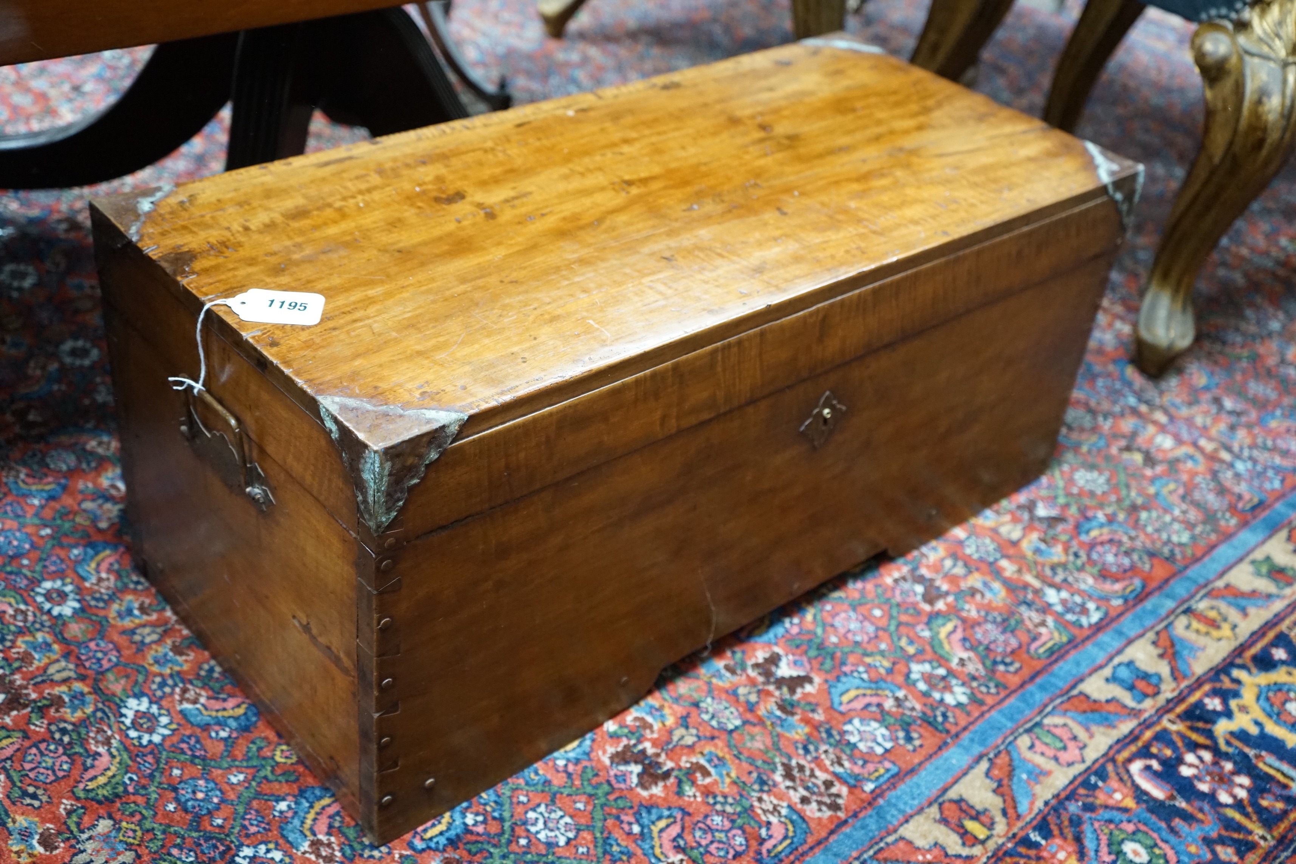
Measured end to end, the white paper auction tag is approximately 0.07 m.
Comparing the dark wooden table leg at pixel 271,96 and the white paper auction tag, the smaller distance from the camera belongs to the white paper auction tag.
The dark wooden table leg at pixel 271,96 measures 0.08 m across.
